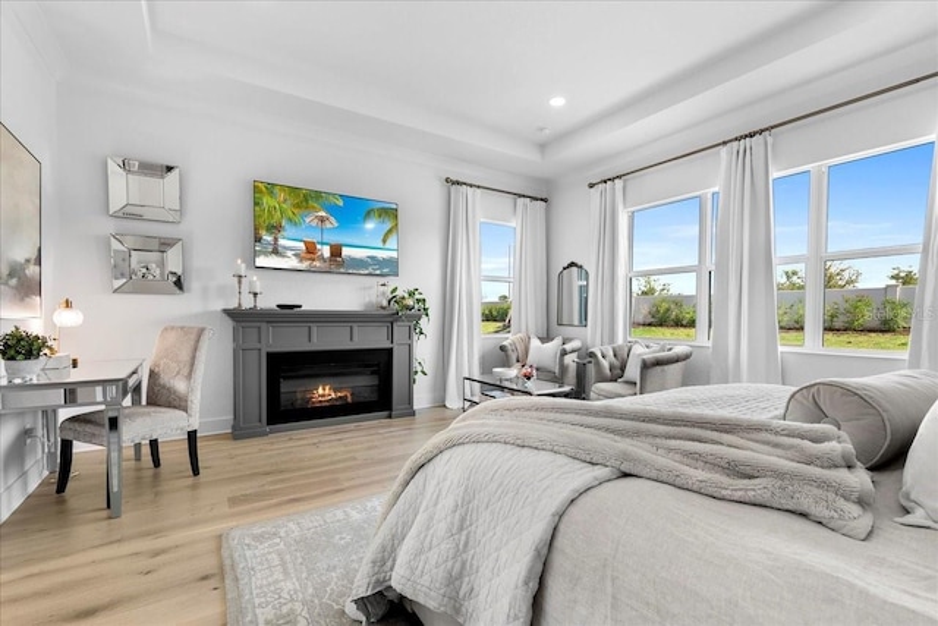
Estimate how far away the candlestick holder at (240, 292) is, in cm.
394.9
